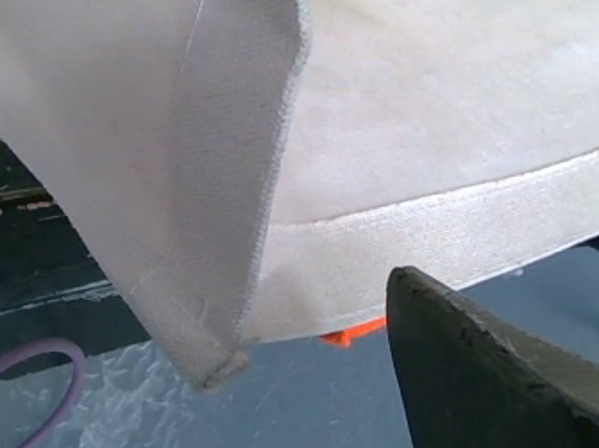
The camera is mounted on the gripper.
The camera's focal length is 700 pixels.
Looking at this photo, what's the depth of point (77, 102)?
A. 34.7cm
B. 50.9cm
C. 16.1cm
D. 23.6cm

C.

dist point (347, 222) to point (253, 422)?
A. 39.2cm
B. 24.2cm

A.

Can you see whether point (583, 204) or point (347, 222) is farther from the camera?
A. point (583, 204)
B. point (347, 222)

A.

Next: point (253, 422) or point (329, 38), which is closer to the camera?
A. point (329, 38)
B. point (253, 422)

A.

